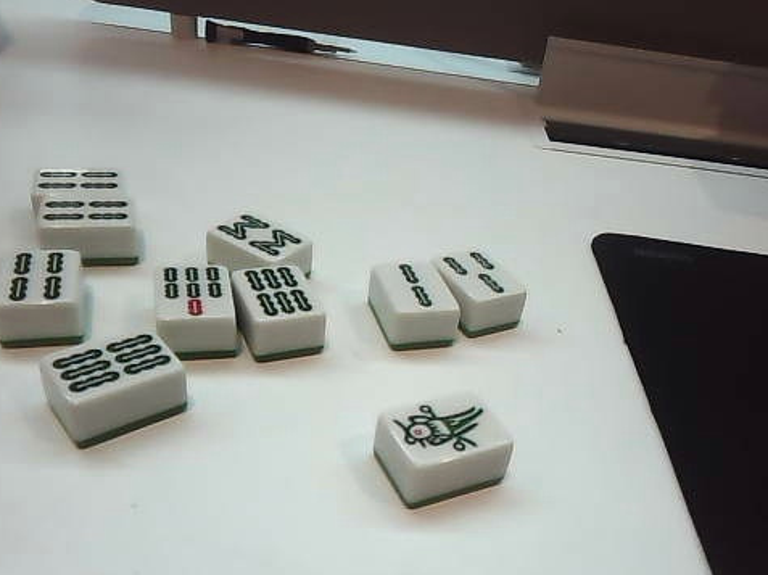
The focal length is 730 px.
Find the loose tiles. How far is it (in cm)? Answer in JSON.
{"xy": [440, 446], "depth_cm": 26.6}
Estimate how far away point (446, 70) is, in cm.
72.9
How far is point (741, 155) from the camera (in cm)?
64.4
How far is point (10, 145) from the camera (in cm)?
46.8
